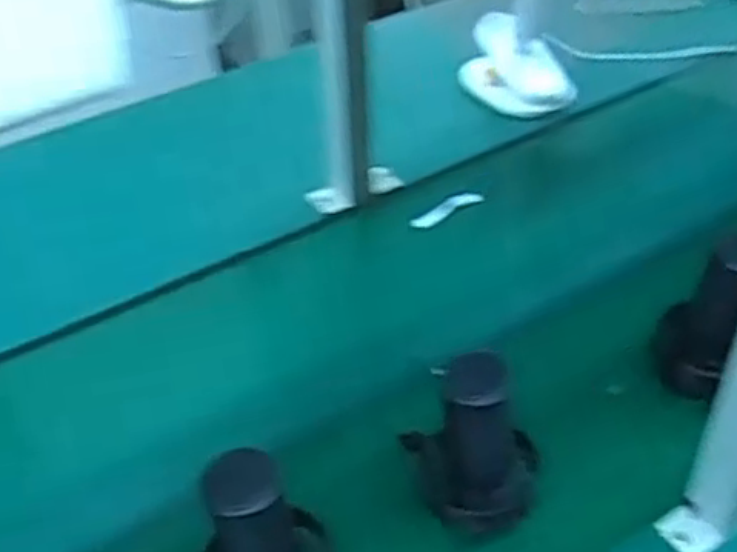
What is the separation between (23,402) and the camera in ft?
3.164

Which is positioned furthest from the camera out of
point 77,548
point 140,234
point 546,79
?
point 546,79

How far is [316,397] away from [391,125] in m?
0.441

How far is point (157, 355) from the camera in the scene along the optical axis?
40.51 inches

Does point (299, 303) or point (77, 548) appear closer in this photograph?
point (77, 548)

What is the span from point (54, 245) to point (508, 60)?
1.914 ft

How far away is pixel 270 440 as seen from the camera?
1.011m

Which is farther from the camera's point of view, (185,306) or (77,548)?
(185,306)

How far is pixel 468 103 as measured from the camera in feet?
4.206

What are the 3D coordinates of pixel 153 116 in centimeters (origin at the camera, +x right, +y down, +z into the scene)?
(-22.6, -16.7, 105.9)

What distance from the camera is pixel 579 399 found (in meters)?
0.962

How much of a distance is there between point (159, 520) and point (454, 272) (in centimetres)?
39.7

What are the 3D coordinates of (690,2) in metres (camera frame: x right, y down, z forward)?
(0.463, -0.393, 1.410)

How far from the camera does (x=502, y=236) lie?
1037 millimetres

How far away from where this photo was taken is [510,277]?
1.026 metres

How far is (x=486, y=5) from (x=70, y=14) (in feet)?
3.423

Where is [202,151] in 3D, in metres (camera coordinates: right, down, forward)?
(-0.178, -0.133, 1.077)

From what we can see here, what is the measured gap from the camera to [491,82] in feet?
3.848

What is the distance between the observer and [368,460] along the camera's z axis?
39.52 inches

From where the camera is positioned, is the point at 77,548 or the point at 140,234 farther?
the point at 140,234

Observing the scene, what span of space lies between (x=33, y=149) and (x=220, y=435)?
0.343 metres

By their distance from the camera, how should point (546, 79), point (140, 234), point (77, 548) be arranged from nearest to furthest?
1. point (77, 548)
2. point (140, 234)
3. point (546, 79)

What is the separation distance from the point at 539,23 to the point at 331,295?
0.459m
